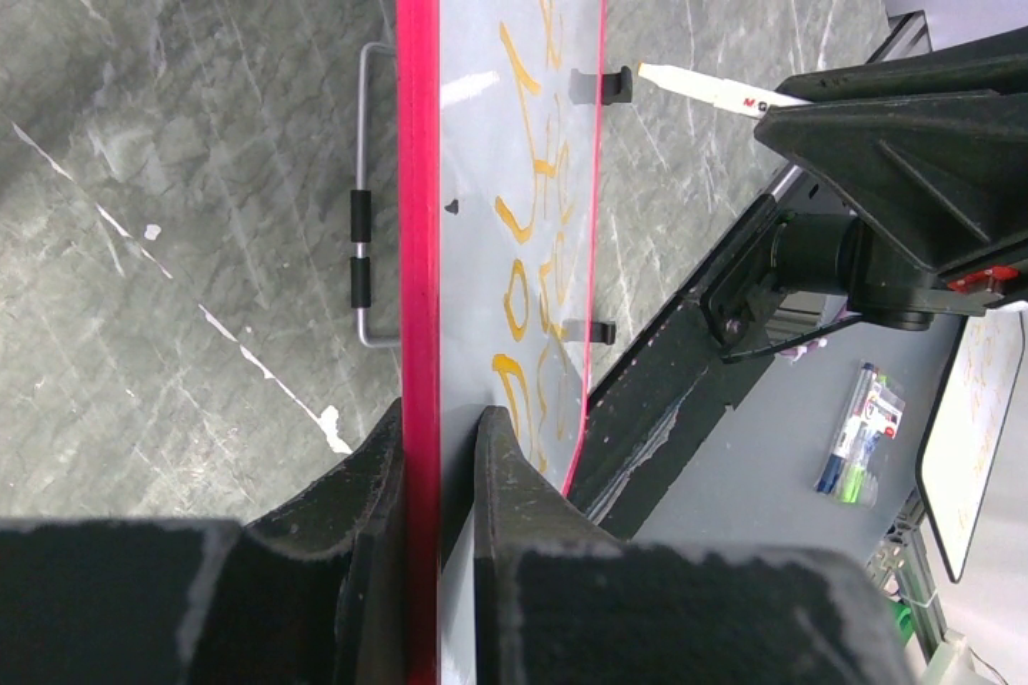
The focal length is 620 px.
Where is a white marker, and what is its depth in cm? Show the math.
Location: (733, 96)
Endpoints: (637, 71), (771, 106)
Span in pixels = sqrt((771 - 637)^2 + (106 - 71)^2) = 138 px
Real span: about 4.8 cm
Distance = focal length * real span / span in pixels = 620 * 4.8 / 138 = 21.6 cm
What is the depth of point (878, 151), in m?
0.20
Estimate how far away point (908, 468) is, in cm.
73.0
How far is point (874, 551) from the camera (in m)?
0.74
